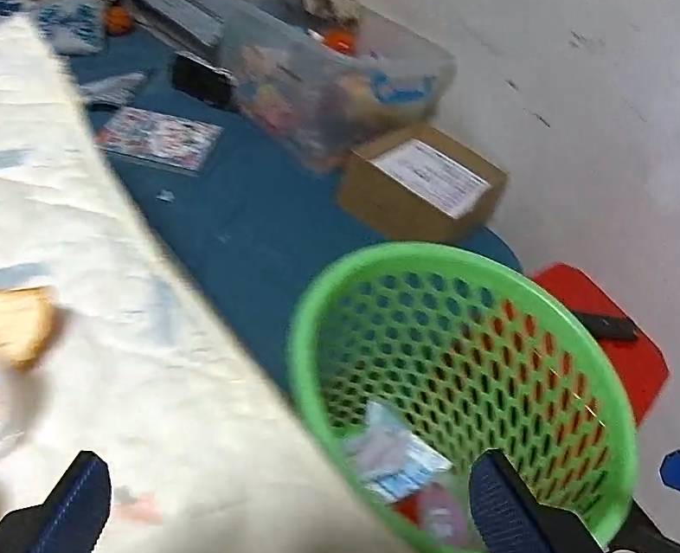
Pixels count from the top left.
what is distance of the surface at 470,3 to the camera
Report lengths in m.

0.918

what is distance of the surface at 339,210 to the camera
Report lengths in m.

0.911

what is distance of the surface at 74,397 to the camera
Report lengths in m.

0.214

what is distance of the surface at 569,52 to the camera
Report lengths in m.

0.814

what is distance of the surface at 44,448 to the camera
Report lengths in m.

0.192

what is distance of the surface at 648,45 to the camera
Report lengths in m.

0.706

